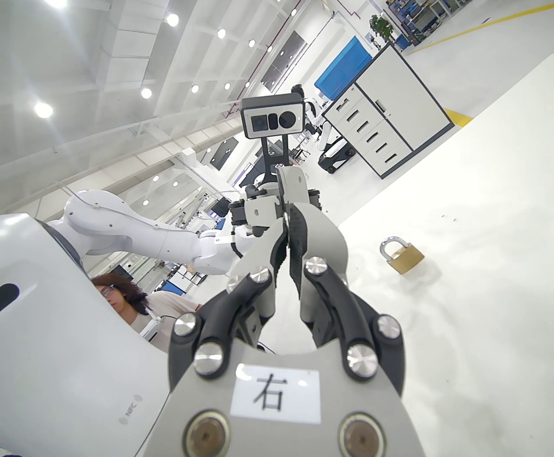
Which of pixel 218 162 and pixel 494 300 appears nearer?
pixel 494 300

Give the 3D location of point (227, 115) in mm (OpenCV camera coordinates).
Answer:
(-1498, -2996, 6147)

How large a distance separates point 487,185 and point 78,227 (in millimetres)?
732

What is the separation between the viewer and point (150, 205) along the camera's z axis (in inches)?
205.15

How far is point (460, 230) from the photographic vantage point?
275 millimetres

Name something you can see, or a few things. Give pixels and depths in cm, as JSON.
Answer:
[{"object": "padlock", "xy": [402, 257], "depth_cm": 30.2}]

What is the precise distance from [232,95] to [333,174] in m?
4.30

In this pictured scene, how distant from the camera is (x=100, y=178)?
11.827 feet

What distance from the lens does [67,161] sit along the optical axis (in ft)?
10.43

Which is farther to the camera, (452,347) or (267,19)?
(267,19)

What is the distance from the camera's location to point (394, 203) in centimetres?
45.0

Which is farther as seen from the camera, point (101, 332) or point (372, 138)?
point (372, 138)

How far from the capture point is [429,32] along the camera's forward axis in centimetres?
416.3

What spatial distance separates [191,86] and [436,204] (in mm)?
5483

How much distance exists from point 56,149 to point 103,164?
883mm

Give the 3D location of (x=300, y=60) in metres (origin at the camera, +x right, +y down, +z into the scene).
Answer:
(0.589, -3.997, 5.246)

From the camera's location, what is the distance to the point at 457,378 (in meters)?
0.17

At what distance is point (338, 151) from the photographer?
317.0 cm
